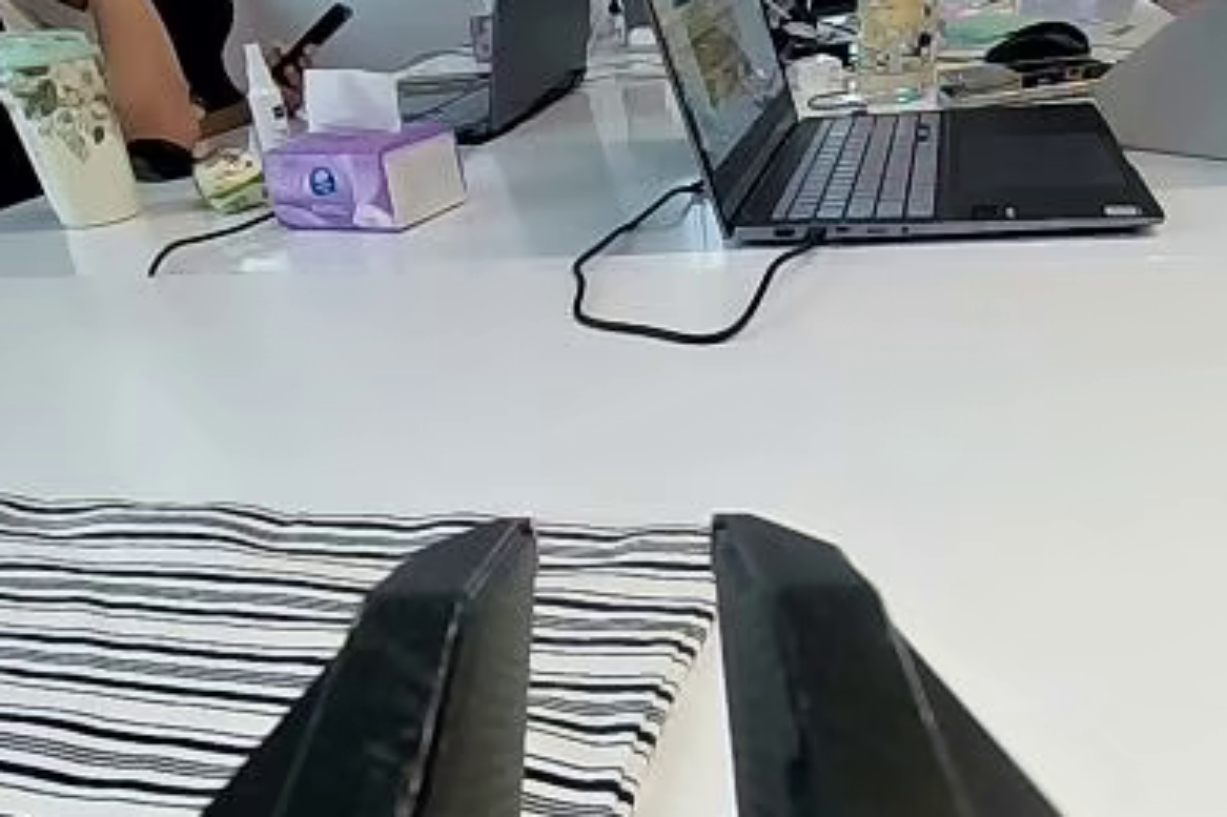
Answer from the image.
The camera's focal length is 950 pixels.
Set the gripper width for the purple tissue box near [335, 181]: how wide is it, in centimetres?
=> 6.7 cm
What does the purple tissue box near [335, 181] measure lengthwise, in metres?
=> 0.148 m
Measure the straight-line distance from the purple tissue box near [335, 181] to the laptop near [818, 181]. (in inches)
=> 14.1 in
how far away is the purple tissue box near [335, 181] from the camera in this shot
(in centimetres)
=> 72.1 cm
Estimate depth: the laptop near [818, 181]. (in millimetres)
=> 674 mm
